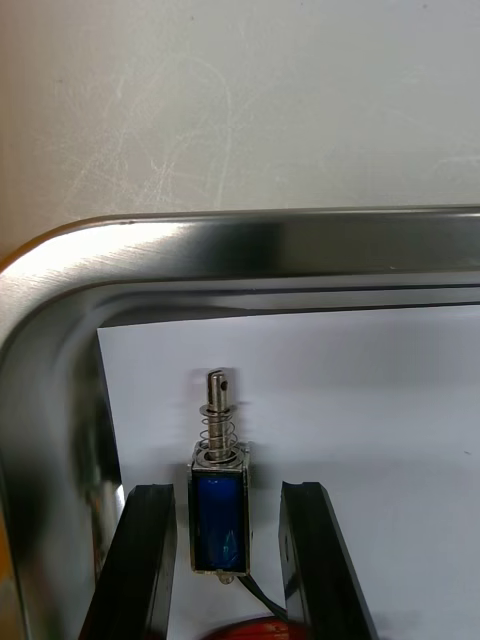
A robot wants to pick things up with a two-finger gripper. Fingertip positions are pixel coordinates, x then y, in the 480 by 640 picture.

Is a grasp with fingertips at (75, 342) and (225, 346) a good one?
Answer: No

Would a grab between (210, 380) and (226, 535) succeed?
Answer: No

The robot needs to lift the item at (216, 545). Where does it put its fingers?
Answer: [[148, 463], [289, 460]]

